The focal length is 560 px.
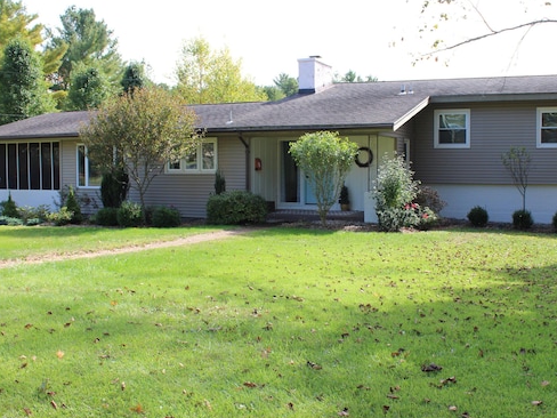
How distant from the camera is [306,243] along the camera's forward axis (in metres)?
11.8

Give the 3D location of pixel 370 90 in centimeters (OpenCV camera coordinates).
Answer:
(321, -413, 1933)

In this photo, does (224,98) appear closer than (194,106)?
No

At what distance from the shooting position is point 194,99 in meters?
42.3

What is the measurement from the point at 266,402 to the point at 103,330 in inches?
90.8

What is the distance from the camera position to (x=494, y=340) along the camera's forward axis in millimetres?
5105

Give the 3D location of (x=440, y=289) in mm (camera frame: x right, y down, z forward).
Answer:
(2167, 1080, 7402)

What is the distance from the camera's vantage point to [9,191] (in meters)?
21.6

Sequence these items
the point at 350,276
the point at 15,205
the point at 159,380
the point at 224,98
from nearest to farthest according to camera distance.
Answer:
1. the point at 159,380
2. the point at 350,276
3. the point at 15,205
4. the point at 224,98

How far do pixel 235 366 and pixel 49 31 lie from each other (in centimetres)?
4679

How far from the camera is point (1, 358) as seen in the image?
15.9 feet

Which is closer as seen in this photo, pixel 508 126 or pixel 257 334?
pixel 257 334

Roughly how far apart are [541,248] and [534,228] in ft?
13.1

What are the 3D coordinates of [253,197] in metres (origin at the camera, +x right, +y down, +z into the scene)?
(-0.70, -0.35, 16.09)

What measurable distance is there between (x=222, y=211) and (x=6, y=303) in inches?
369

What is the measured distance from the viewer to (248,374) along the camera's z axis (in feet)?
14.6

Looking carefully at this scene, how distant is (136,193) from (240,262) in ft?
34.9

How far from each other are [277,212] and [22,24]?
1241 inches

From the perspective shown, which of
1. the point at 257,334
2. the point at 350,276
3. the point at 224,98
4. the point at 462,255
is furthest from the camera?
the point at 224,98

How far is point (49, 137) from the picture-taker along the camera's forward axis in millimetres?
19797

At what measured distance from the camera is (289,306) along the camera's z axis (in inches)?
253

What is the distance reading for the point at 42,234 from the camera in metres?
14.2

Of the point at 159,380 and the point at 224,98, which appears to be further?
the point at 224,98
